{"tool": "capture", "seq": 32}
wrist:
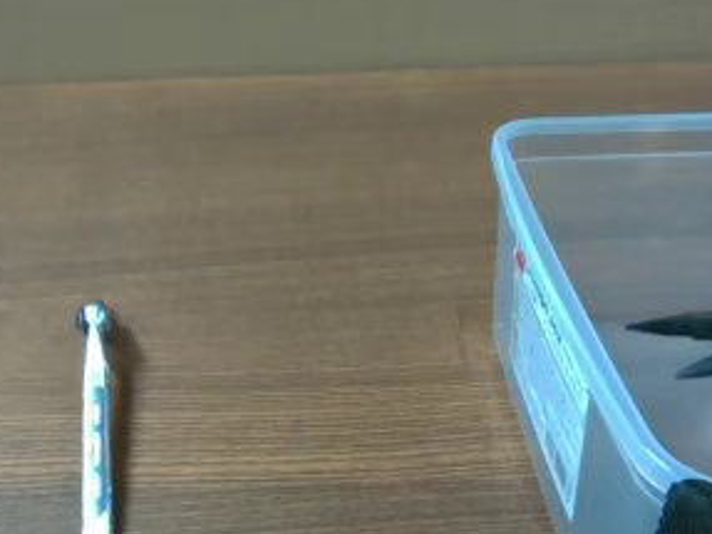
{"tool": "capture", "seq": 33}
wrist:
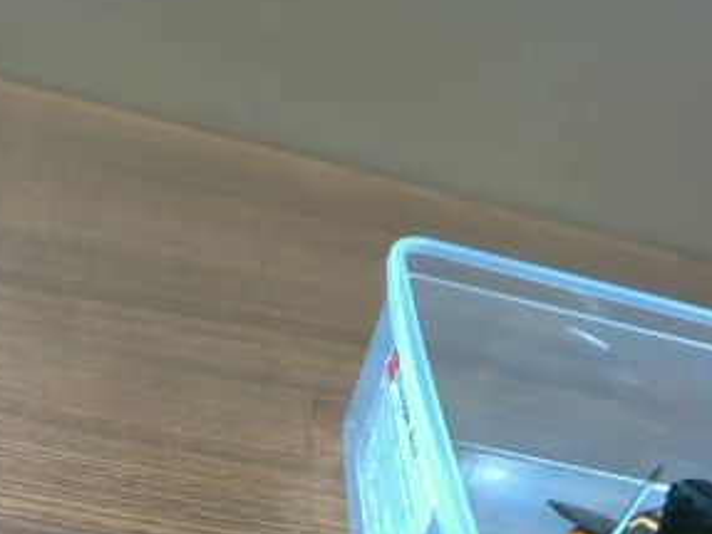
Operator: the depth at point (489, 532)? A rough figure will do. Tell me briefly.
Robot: I'd say 351 millimeters.
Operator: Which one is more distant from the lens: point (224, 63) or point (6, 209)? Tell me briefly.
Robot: Point (224, 63) is the more distant one.
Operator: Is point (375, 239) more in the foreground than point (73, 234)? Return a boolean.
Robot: False
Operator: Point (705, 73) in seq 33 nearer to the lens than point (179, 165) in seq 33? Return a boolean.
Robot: False
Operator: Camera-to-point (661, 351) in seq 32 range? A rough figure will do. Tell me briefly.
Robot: The camera is 366 millimeters from point (661, 351) in seq 32.
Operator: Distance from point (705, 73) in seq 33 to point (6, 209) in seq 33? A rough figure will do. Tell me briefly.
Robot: About 513 millimeters.
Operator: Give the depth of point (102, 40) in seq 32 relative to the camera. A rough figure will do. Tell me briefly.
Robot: I'd say 579 millimeters.
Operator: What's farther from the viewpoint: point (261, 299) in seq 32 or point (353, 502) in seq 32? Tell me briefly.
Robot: Point (261, 299) in seq 32, by depth.
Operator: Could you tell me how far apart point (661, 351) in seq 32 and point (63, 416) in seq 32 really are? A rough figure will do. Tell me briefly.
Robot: I'd say 257 millimeters.
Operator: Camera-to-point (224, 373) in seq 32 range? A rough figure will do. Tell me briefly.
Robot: Looks like 348 millimeters.
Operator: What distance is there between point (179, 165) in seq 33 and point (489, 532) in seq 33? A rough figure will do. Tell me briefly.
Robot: Roughly 316 millimeters.
